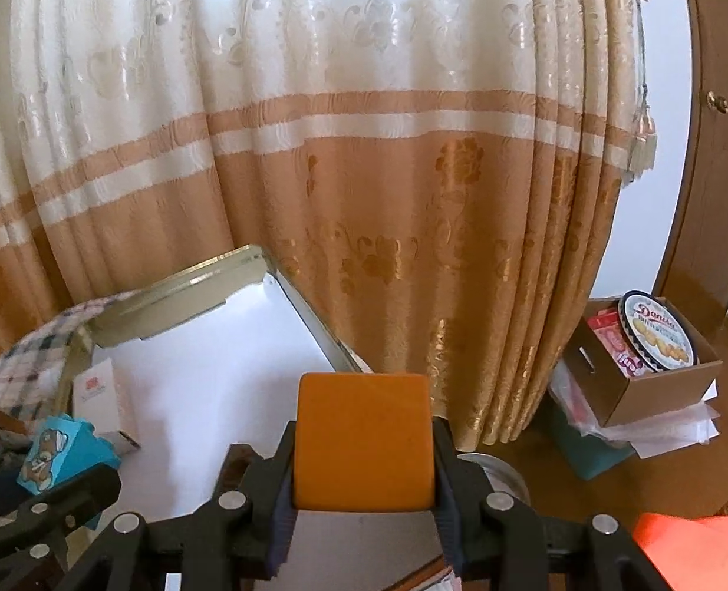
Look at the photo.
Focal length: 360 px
Give me the depth of the orange cube at (363, 442). Report lengths in centimetres. Leave out the unit.
Answer: 9.0
Can you estimate how far the spot at (375, 171) is from the orange cube at (363, 442) (centimetres)? Leave out the unit.
Answer: 44.2
What depth does the camera see the cookie tin at (656, 339) at (centimetres)? Leave out the unit.
Answer: 61.8
how far away is the cookie tin at (656, 339) from the spot at (519, 529)
Report lengths in centimetres. Leave out the unit.
Answer: 84.3
Say the depth of the spot at (106, 251). Report lengths in centimetres. Leave out the unit.
Answer: 38.4
Does the spot at (326, 168) lie beyond 90 centimeters of the camera?
Answer: no
